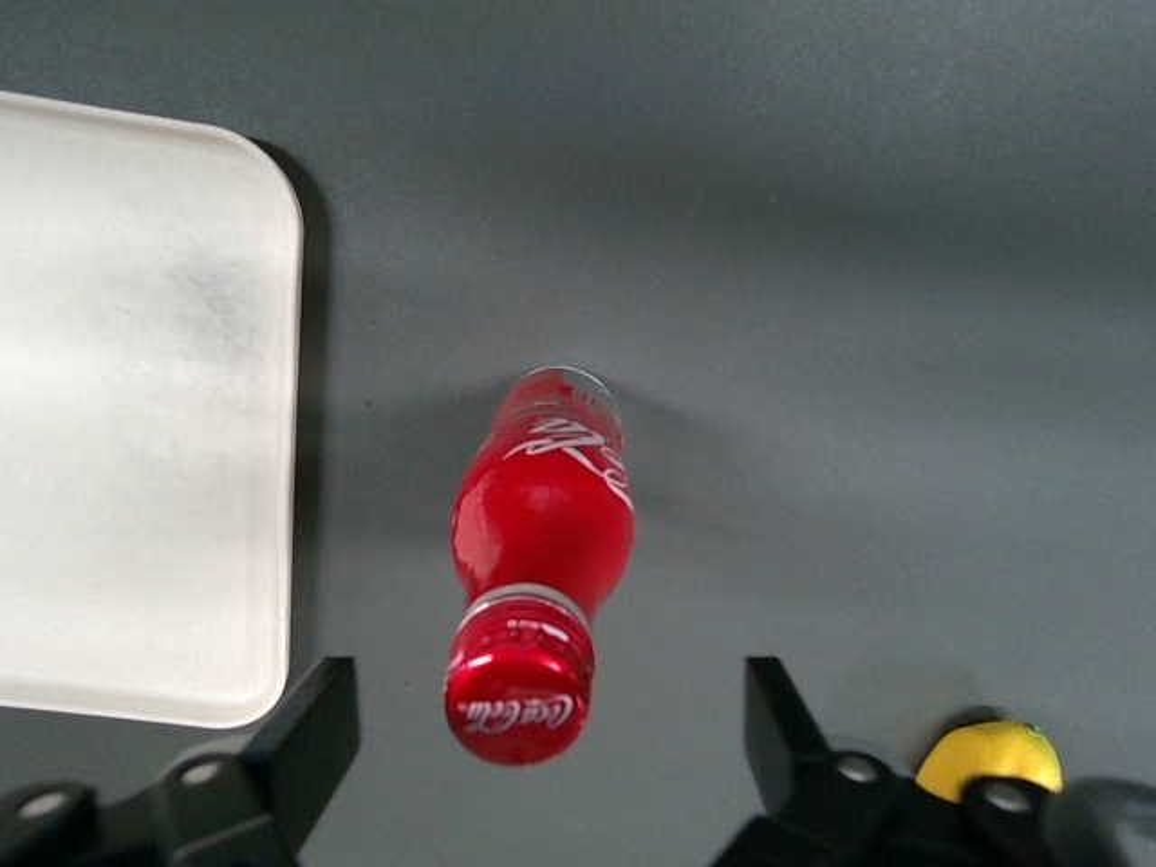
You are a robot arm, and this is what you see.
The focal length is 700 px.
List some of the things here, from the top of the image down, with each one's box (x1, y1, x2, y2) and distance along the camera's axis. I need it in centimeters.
white tray: [0, 92, 302, 728]; 27.3 cm
red Coca-Cola bottle: [444, 367, 634, 764]; 16.5 cm
yellow lemon: [916, 721, 1062, 802]; 31.9 cm

